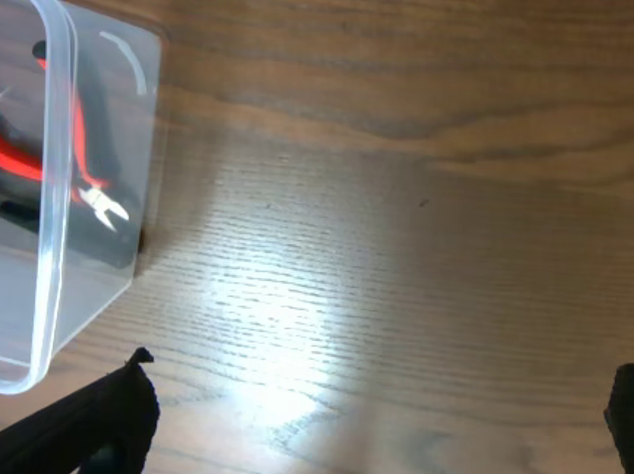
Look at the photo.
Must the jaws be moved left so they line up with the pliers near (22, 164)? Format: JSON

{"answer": true}

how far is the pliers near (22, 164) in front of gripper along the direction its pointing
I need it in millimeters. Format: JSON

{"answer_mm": 199}

